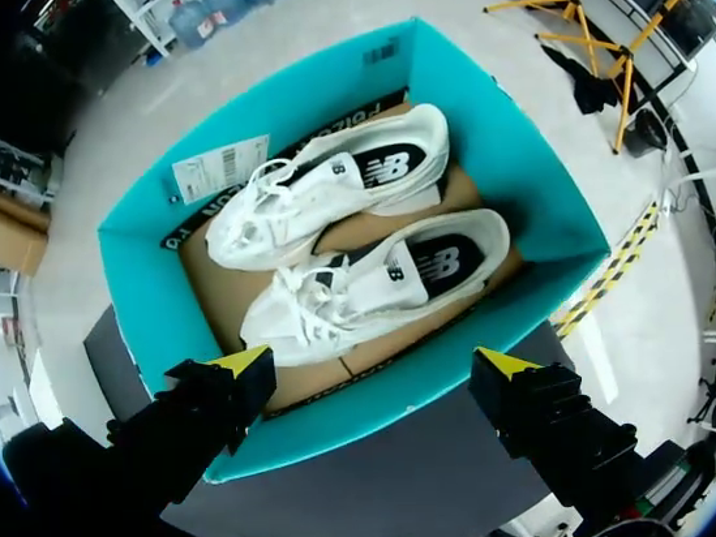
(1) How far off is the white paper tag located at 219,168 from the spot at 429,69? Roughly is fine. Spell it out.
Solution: Ten inches.
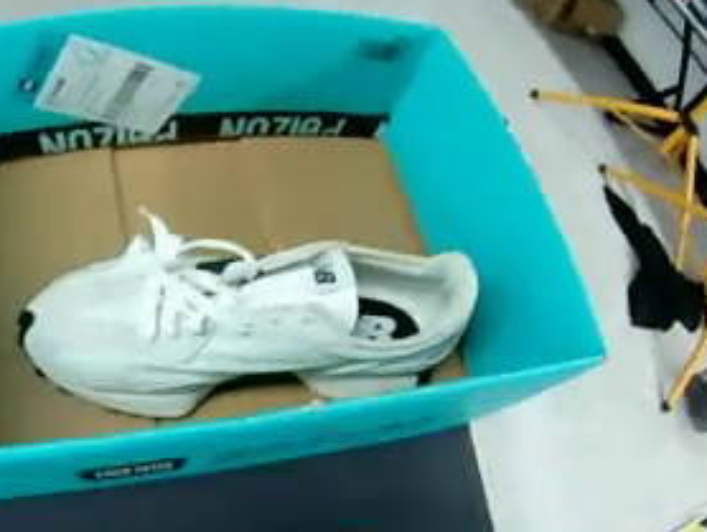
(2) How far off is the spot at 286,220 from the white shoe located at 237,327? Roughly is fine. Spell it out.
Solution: Seven inches.
